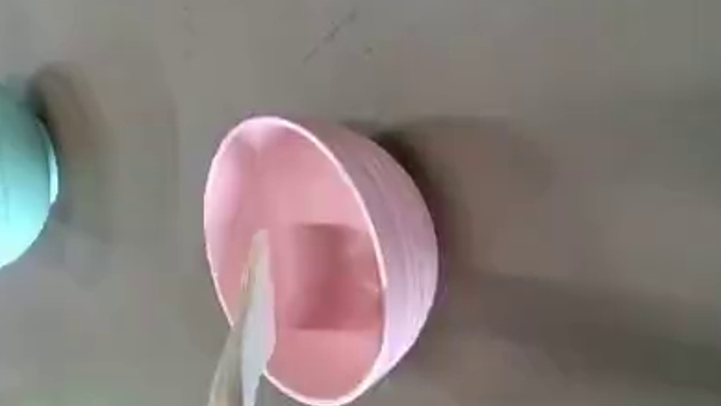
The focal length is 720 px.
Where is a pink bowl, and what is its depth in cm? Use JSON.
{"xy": [341, 214], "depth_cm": 32.6}
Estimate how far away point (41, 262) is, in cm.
76.3
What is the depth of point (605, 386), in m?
0.248
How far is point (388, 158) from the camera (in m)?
0.278
